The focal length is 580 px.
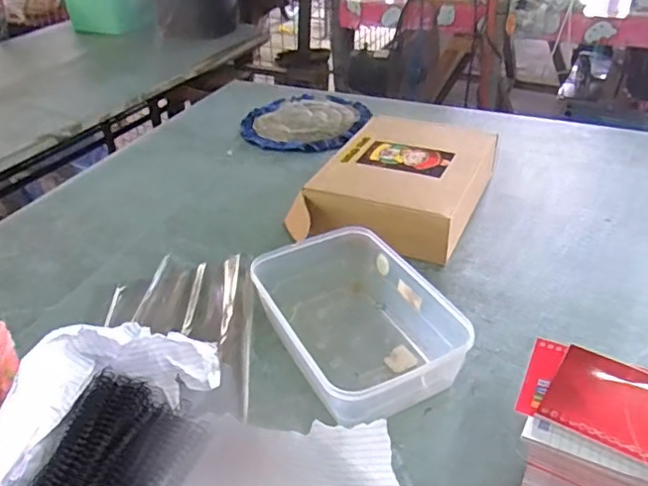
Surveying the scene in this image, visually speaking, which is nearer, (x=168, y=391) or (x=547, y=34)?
(x=168, y=391)

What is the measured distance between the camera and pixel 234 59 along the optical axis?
246.1 cm

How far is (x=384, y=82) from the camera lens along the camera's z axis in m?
1.839

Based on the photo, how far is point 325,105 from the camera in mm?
1236

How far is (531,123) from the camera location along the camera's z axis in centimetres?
110.2

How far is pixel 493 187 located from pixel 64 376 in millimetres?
658

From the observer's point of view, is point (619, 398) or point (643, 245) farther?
point (643, 245)

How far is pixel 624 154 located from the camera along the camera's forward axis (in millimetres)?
1006

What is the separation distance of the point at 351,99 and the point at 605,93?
153.9 centimetres

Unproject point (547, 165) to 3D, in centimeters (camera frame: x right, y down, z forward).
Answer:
(37.3, -13.0, 96.6)

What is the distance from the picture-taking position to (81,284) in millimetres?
751

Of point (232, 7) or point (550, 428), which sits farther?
point (232, 7)

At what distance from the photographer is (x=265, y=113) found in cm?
119.6

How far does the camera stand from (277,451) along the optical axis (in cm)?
52.7

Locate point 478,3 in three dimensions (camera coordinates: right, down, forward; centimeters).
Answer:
(54.1, -83.7, 202.0)

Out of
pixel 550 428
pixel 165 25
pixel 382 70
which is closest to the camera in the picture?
pixel 550 428

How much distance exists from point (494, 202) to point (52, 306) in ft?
2.047

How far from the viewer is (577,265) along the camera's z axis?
741 mm

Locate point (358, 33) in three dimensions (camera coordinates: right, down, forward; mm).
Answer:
(133, -805, 2218)

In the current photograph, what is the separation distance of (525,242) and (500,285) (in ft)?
0.332

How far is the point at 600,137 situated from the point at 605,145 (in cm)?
4.1

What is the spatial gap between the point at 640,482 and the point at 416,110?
92.1cm

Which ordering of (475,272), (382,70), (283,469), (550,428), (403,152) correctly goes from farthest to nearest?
(382,70) > (403,152) > (475,272) > (283,469) > (550,428)
